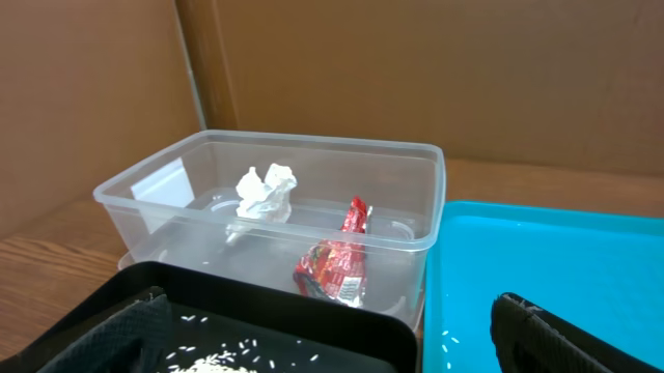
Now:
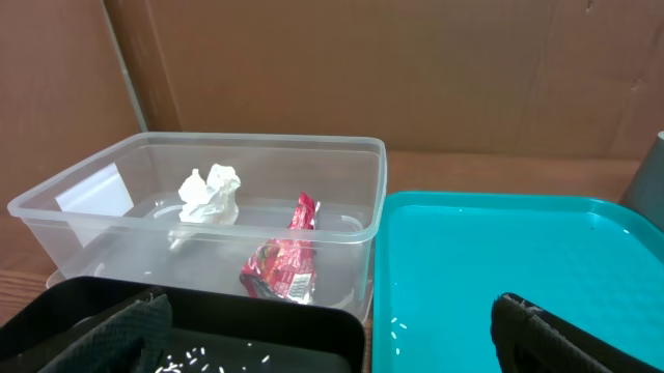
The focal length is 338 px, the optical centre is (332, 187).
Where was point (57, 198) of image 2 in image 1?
[132, 187]
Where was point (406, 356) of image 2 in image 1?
[456, 370]
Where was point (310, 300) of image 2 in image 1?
[360, 304]
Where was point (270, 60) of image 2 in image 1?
[327, 63]
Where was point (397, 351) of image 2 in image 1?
[448, 366]
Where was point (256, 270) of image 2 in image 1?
[308, 270]
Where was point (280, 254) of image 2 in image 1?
[331, 255]
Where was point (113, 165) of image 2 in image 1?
[179, 159]
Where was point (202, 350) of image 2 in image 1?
[254, 342]
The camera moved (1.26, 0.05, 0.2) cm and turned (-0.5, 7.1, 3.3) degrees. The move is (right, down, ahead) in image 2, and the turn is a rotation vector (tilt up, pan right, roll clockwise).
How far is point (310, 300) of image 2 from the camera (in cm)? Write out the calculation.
Match in image 1: (360, 304)
Lens distortion: small
Without the rotation = (360, 304) rotated by (0.5, -7.1, -3.3) degrees = (325, 300)
Shift in x = 325 - 310 = 15 px
Pixels from centre = 325 - 332 = -7 px
Depth = (focal length · move right - pixels from centre · move ahead) / shift = (338 · 1.26 - (-7) · 0.2) / 15 = (425.88 - (-1.4)) / 15 = 427.28 / 15 = 28.5 cm
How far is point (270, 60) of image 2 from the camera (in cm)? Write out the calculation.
Match in image 1: (327, 63)
Lens distortion: small
Without the rotation = (327, 63) rotated by (0.5, -7.1, -3.3) degrees = (277, 60)
Shift in x = 277 - 270 = 7 px, too small to triangulate
Depth ≈ 60.2 cm
